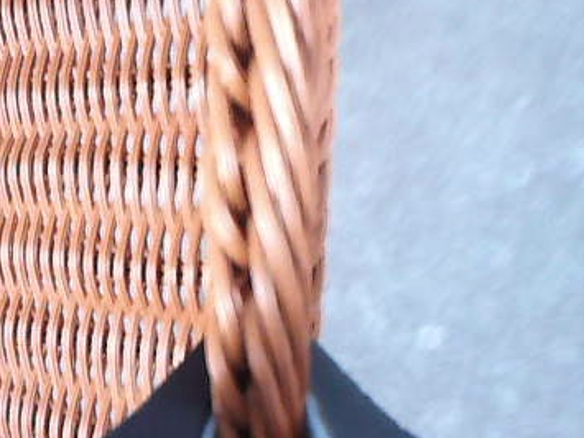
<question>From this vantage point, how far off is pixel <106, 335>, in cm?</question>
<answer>18.8 cm</answer>
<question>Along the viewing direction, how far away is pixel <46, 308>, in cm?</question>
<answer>19.9 cm</answer>
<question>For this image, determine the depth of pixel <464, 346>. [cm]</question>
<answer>32.7 cm</answer>
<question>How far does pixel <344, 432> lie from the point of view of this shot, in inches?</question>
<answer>3.6 in</answer>
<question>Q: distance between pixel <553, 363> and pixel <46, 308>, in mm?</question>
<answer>214 mm</answer>
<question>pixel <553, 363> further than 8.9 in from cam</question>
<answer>Yep</answer>
